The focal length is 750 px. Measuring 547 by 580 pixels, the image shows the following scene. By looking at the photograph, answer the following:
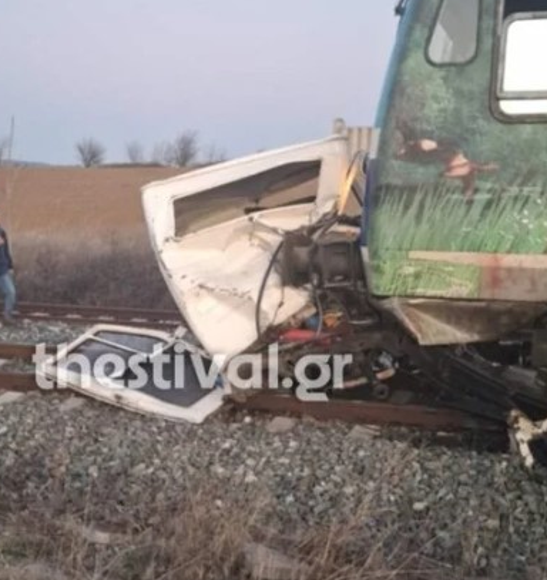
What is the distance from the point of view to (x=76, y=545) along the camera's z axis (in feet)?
12.3

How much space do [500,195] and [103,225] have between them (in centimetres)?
2086

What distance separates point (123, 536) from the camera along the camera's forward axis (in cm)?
405

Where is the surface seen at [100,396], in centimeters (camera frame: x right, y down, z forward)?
(-143, 87, 621)

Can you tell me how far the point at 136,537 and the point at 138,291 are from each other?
866cm

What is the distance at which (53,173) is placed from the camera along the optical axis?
58.7 meters

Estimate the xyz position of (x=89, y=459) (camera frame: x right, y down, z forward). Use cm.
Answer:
(-127, 116, 521)

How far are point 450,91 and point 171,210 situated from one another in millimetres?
2388

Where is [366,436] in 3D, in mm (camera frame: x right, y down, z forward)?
(670, 1055, 5596)

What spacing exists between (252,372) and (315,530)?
198cm

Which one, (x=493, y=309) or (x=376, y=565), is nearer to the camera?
(x=376, y=565)

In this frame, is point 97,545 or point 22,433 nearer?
point 97,545

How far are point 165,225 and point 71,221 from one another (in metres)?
21.6

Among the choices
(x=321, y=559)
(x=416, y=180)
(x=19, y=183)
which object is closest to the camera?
(x=321, y=559)

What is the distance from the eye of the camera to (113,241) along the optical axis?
1774 centimetres

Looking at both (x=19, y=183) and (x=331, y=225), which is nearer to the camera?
(x=331, y=225)

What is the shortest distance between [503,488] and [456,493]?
29cm

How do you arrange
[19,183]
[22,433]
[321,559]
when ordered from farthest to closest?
1. [19,183]
2. [22,433]
3. [321,559]

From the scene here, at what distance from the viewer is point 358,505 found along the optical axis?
15.2 feet

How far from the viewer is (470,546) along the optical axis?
4162 mm

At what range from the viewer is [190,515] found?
161 inches

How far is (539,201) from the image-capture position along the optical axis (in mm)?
4153

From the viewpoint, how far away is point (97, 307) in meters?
10.5
